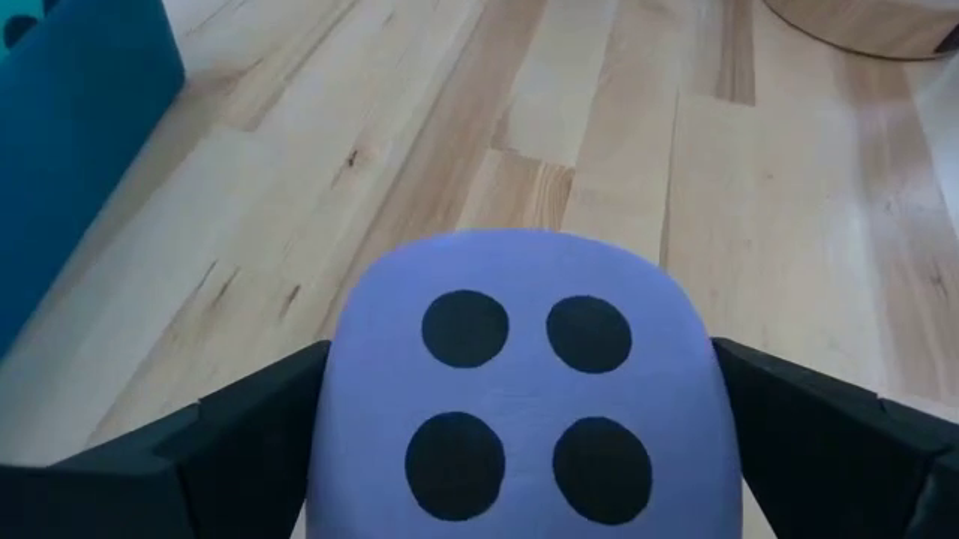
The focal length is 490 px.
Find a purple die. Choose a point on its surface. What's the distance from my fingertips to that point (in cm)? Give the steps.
Where the fingertips would meet: pixel (527, 358), depth ≈ 11.0 cm
Purple die: pixel (525, 416), depth ≈ 8.6 cm
Forward = object depth − fingertip depth = 8.6 − 11.0 = -2.4 cm
Right of the fingertips ≈ -0.3 cm
Down from the fingertips ≈ 0.6 cm
Straight-line distance = √(forward² + right² + down²) = √((-2.4)² + (-0.3)² + 0.6²) = 2.5 cm
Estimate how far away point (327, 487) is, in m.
0.081
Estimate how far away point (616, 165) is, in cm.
23.5
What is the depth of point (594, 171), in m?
0.232
